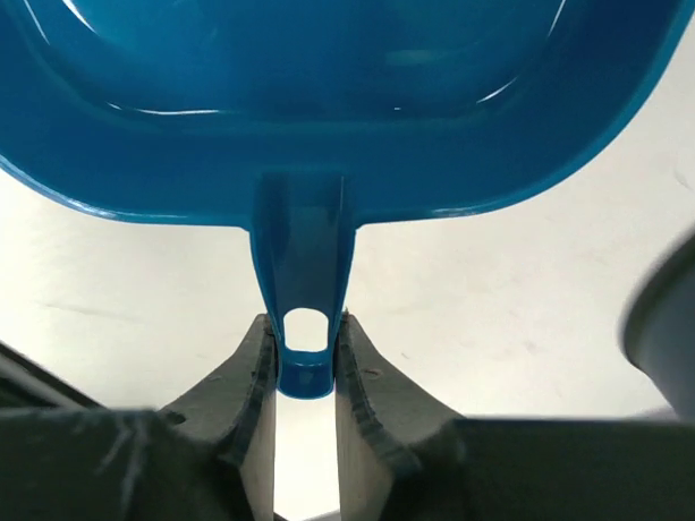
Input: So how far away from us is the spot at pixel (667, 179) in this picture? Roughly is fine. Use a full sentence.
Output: The depth of the spot at pixel (667, 179) is 0.25 m.
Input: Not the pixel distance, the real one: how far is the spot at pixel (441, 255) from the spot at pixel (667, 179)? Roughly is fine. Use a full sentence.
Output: The Euclidean distance from the spot at pixel (441, 255) to the spot at pixel (667, 179) measures 0.12 m.
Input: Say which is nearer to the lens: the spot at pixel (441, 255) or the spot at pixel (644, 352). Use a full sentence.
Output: Between the spot at pixel (441, 255) and the spot at pixel (644, 352), the one that comes first in depth is the spot at pixel (441, 255).
